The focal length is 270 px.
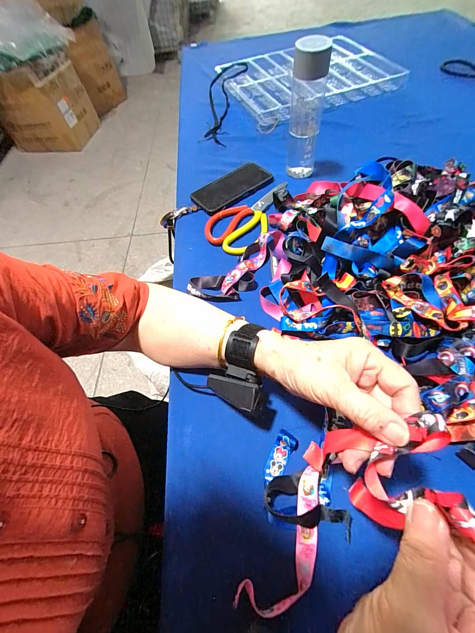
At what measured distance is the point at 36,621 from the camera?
18.2 centimetres

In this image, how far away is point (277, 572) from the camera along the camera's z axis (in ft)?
0.855

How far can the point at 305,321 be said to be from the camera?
36.5 centimetres

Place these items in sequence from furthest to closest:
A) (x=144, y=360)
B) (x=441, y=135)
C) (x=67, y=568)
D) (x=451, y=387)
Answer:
1. (x=144, y=360)
2. (x=441, y=135)
3. (x=451, y=387)
4. (x=67, y=568)

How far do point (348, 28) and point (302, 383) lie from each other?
4.738 ft

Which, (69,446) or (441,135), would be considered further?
(441,135)

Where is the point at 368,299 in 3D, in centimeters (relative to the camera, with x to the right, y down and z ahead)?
(17.3, -2.3, 36.2)

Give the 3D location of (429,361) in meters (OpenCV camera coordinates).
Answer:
(0.231, 0.054, 0.329)

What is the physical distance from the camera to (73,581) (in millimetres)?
211

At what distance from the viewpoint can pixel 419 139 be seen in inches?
24.11

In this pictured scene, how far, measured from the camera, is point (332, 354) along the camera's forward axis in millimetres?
241

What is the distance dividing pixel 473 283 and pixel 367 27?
1.255 metres

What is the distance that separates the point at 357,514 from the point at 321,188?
1.517 feet

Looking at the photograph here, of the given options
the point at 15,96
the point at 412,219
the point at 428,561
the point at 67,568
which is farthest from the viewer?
the point at 15,96

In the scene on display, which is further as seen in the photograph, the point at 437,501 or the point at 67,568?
the point at 67,568

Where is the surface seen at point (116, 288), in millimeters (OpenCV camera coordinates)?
(-152, -36, 341)

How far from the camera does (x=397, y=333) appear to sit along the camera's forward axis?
34.1 cm

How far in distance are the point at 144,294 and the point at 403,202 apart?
369 mm

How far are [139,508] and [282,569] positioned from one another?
8.71 inches

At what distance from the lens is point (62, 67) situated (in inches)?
72.78

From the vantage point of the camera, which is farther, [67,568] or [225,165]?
[225,165]

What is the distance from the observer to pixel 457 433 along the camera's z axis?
296mm

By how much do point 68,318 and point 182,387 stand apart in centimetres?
15.9
